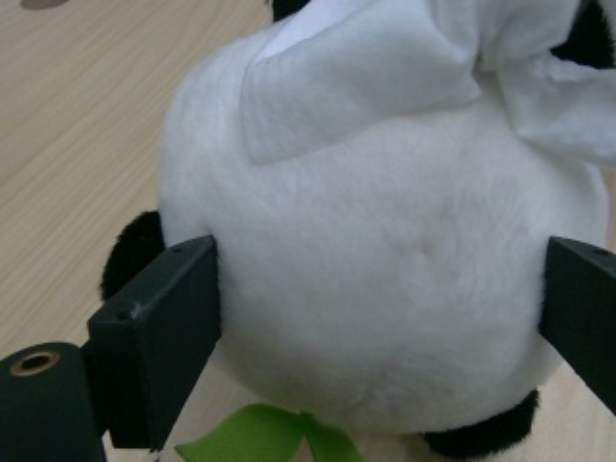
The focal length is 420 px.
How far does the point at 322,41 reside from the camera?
79 millimetres

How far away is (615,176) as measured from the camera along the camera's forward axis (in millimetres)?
200

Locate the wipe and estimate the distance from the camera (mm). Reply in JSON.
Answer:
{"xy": [370, 66], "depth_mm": 84}

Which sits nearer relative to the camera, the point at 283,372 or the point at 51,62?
the point at 283,372

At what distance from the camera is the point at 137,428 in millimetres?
66

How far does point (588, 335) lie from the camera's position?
0.07 meters

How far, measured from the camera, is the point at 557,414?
0.472ft

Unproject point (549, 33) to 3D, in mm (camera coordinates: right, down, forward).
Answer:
(48, -39, 78)

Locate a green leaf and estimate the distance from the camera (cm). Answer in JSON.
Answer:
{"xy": [264, 437], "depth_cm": 14.4}

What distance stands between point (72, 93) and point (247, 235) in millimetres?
274

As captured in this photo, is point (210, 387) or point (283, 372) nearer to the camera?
point (283, 372)

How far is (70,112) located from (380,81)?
0.870 ft

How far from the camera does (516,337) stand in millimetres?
83

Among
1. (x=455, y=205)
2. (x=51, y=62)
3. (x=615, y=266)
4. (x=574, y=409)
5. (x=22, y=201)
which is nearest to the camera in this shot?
(x=615, y=266)

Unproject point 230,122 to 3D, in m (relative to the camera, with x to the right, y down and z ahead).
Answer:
(-0.016, -0.022, 0.088)

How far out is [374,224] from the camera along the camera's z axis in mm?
78

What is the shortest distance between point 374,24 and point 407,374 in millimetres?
70

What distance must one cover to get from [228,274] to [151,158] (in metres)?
0.18

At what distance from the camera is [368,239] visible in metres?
0.08
